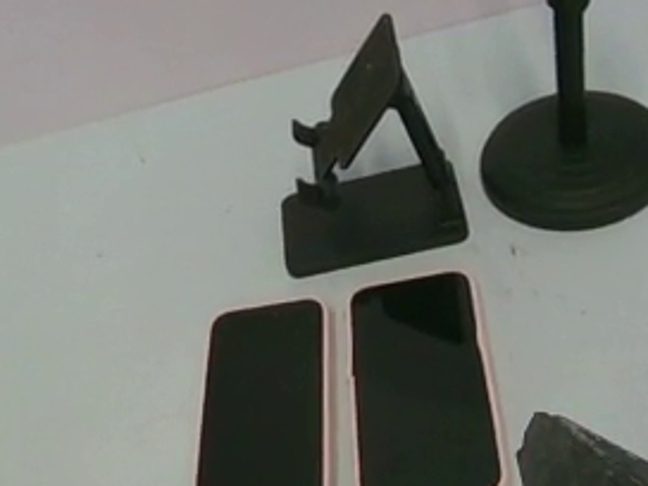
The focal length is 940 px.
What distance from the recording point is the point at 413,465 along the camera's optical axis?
0.460 meters

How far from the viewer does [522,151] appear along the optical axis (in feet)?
1.936

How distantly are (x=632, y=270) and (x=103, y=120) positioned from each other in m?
0.429

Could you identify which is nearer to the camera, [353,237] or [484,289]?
[484,289]

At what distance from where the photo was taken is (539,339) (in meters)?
0.508

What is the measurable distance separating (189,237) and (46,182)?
153mm

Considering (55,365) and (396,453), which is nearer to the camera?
(396,453)

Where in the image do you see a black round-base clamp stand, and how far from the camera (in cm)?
(572,106), 56.0 cm

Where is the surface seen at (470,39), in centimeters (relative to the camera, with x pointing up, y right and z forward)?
(14.8, 10.6, 70.6)

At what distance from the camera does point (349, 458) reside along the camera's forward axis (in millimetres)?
481

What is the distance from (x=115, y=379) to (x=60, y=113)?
0.901 feet

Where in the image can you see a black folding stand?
(372,172)

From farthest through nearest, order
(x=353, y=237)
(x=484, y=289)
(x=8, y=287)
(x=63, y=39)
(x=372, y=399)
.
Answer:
(x=63, y=39), (x=8, y=287), (x=353, y=237), (x=484, y=289), (x=372, y=399)

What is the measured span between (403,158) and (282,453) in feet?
0.779

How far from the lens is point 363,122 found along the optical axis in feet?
1.677

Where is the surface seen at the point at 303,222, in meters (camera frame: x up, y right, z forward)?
(0.012, -0.014, 0.608)

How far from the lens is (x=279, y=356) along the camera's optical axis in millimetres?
529

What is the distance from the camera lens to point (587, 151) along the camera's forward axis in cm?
57.5

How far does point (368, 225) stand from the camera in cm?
59.2
